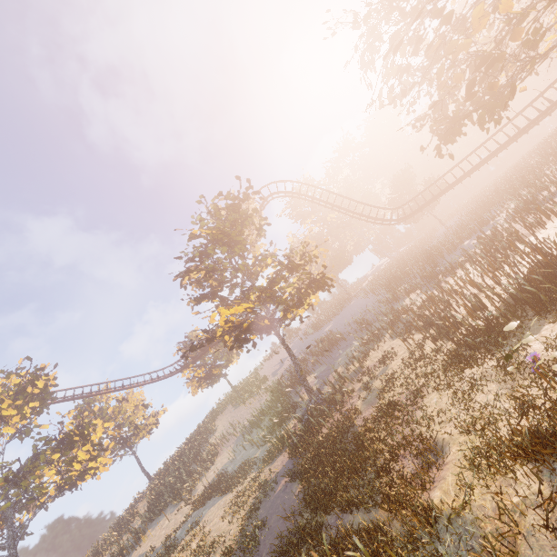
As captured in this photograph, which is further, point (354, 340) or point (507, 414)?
point (354, 340)

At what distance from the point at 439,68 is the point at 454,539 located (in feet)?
52.3

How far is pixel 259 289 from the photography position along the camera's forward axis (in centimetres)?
1696

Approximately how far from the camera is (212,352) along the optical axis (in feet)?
146

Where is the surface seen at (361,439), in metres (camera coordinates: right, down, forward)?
(3.41, 6.62, 12.05)

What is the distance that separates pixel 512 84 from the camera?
480 inches

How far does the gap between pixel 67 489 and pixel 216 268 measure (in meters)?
25.3

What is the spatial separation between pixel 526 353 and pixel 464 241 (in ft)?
75.6

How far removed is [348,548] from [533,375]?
7.22m

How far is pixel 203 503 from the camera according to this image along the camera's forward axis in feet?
70.0

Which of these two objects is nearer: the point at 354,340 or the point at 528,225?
the point at 528,225

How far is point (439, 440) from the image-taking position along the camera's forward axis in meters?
9.25

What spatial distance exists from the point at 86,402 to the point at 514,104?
332 ft

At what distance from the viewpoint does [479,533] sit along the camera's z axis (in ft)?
19.1

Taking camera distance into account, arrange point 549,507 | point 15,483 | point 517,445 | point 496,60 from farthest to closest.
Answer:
point 15,483
point 496,60
point 517,445
point 549,507

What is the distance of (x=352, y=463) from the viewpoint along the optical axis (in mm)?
10417

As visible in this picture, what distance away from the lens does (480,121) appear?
46.8ft

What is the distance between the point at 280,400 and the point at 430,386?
17.3 meters

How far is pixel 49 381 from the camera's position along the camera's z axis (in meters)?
28.3

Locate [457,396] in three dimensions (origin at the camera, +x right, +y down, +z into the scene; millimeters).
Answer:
(6358, 4181, 10357)

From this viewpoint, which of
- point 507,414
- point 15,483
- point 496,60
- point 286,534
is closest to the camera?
point 507,414

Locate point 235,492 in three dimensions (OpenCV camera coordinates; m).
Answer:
(-2.70, 13.55, 18.54)
